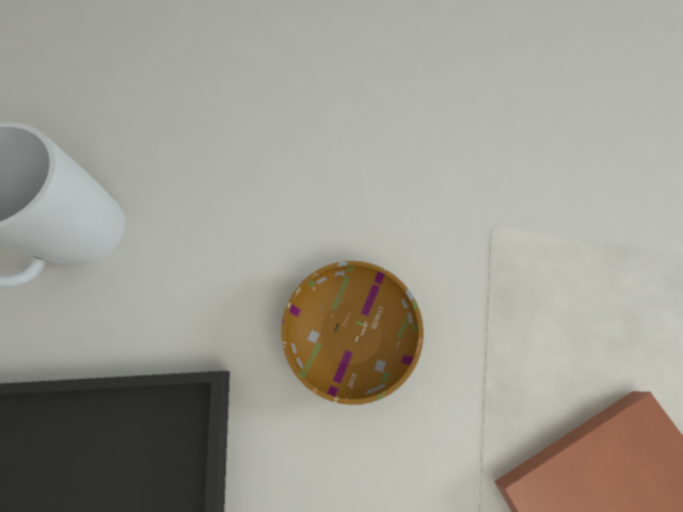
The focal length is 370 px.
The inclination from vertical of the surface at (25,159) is 3°.
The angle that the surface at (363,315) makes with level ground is 0°.
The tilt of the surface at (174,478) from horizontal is 0°.
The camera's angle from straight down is 18°.
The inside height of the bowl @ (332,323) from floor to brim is 0.03m.
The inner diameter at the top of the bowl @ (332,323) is 0.10m.
